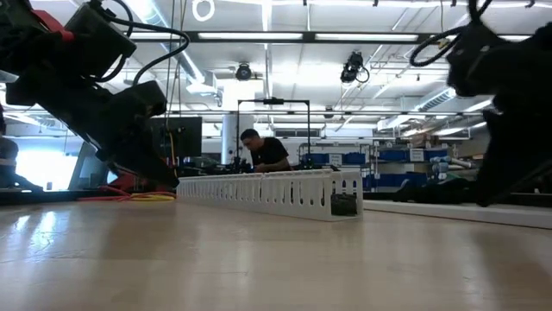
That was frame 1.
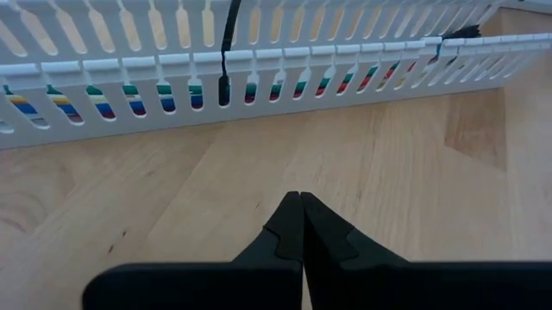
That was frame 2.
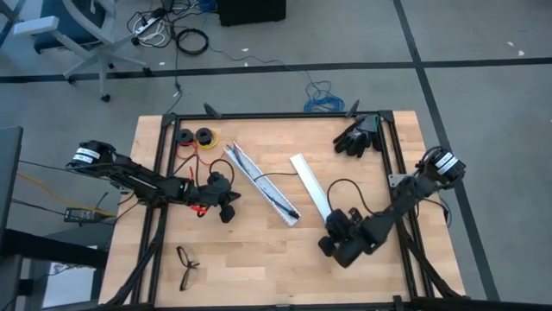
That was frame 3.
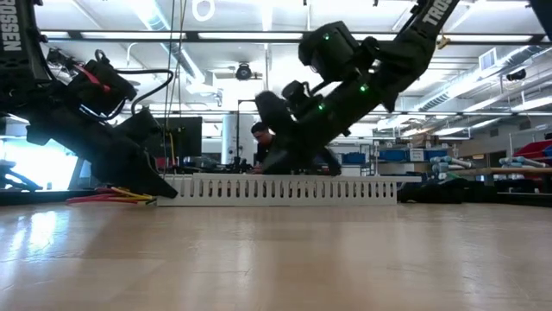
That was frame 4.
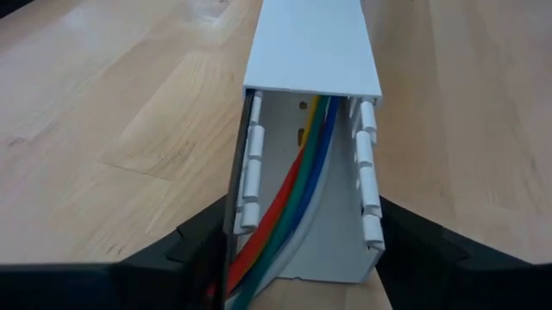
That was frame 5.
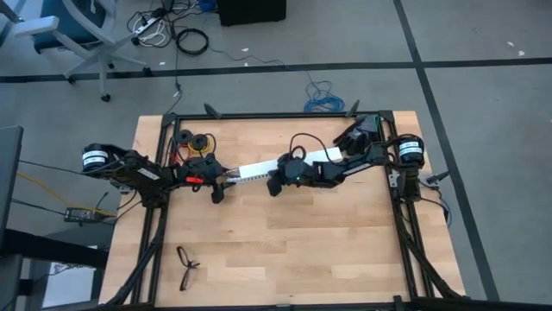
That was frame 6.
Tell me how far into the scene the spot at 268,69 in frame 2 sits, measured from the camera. 14.1 centimeters
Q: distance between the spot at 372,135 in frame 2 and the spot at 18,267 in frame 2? 18.8 centimeters
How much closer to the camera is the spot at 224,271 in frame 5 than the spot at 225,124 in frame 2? 8.3 centimeters
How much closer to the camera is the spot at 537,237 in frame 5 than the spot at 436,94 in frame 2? 8.3 centimeters
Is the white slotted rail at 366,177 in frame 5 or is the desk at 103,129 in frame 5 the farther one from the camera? The desk
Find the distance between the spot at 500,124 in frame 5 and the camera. 16.5 centimeters
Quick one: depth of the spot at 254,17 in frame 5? 23.8 centimeters
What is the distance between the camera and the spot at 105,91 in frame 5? 17.8 centimeters
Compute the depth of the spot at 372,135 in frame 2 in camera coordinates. 17.8 centimeters
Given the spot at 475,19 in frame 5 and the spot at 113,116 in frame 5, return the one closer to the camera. The spot at 113,116 in frame 5
